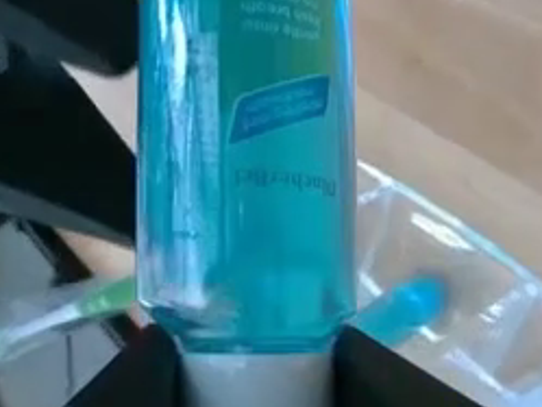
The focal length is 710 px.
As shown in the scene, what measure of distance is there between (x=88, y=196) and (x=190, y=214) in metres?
0.061

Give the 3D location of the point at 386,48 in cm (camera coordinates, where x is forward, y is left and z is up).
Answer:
(27.6, -4.3, 5.8)

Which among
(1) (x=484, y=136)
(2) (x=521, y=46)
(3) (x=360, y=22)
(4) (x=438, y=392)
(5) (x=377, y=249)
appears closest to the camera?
(4) (x=438, y=392)

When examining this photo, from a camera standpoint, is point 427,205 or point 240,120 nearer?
point 240,120

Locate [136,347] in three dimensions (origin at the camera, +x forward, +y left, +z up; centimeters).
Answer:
(9.5, 1.9, -2.0)

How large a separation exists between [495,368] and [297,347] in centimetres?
22.0

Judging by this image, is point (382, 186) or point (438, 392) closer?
point (438, 392)

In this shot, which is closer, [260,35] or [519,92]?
[260,35]

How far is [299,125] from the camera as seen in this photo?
93mm

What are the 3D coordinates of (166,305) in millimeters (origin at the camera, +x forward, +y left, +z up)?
(91, 14, -13)

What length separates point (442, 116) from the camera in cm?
26.7

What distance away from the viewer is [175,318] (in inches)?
3.57

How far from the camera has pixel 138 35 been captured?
0.104 m

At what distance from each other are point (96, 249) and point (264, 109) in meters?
0.507

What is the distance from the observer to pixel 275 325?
0.293ft

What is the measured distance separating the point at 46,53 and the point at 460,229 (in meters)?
0.206

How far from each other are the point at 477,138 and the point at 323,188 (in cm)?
17.8

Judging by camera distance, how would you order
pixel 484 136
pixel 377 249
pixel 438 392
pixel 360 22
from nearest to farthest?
1. pixel 438 392
2. pixel 484 136
3. pixel 360 22
4. pixel 377 249

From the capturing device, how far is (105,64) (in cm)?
10.2

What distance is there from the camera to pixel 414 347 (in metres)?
0.318

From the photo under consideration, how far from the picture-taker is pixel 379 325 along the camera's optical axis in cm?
28.7

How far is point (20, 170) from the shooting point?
0.150 m
